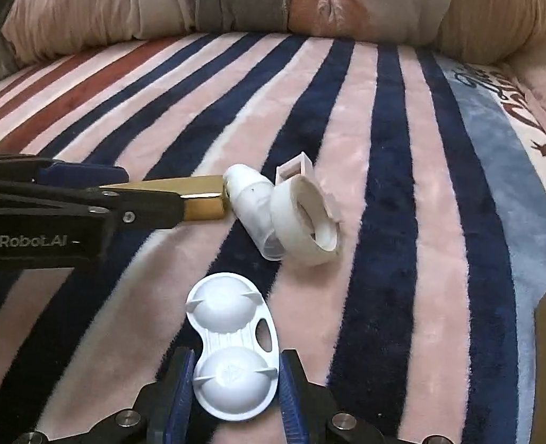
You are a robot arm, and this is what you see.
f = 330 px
Input: Compare the depth of the surface at [309, 212] and the surface at [219, 324]; which is closer to the camera?
Output: Going with the surface at [219, 324].
Input: distance from camera to the surface at [197, 418]? (in inches)
Output: I'd estimate 4.0 in.
Input: how far away is the surface at [9, 356] from the camera in this shot
(in inches)
Output: Close to 4.4 in.
Input: What distance separates the surface at [211, 304] from the surface at [219, 324]? (in inches)
Output: They're about 0.3 in apart.
